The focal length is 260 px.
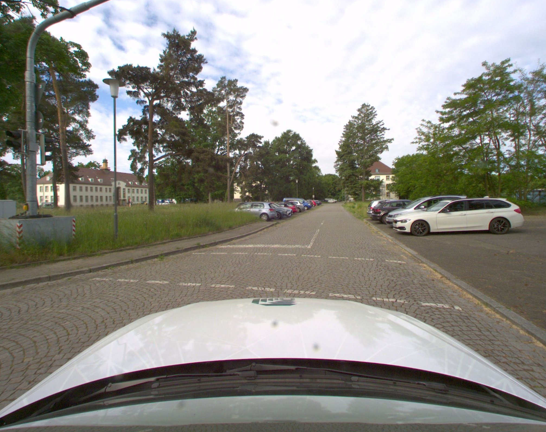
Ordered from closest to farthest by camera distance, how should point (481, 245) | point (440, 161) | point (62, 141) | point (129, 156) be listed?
1. point (481, 245)
2. point (440, 161)
3. point (62, 141)
4. point (129, 156)

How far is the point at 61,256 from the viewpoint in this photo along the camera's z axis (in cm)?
717

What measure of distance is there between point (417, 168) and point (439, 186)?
2328 millimetres

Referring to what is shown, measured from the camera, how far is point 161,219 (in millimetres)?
10826

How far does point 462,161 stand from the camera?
18053 millimetres

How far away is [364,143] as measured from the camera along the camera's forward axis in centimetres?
7803

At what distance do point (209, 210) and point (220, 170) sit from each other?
936 cm

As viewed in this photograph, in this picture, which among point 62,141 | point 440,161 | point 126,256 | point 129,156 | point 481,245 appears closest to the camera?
point 126,256

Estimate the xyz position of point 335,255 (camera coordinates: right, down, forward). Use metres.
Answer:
(1.76, 1.09, 7.62)

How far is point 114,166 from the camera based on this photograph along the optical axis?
840cm

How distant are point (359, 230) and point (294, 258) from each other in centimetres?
738

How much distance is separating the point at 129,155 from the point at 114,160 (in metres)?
64.5

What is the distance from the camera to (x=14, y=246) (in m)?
6.48

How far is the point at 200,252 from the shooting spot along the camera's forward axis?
863cm

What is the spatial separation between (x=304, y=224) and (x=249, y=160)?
5323 centimetres

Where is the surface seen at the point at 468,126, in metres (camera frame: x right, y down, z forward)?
(12.09, -5.50, 16.12)

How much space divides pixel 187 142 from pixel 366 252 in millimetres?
17451

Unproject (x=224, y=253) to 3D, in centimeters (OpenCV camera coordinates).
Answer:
(-151, 112, 822)

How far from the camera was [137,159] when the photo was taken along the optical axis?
6588 centimetres

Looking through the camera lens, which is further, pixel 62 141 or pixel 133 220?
pixel 62 141

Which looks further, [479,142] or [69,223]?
[479,142]

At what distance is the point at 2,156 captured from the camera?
1677cm

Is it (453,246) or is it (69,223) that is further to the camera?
(453,246)
